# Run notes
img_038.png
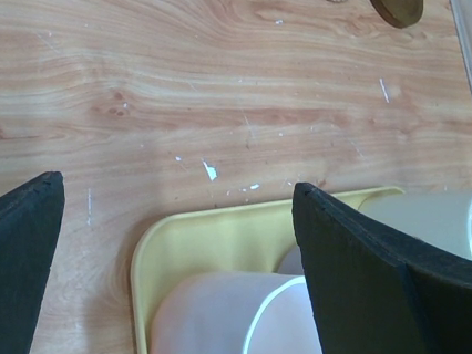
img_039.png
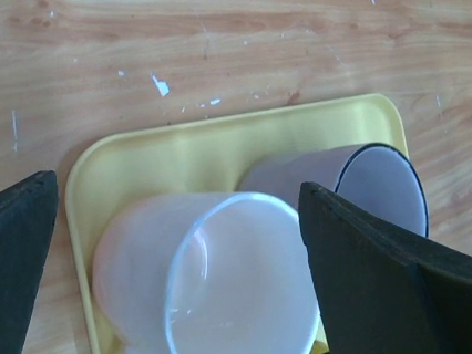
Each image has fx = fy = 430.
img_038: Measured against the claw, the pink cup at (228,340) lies right.
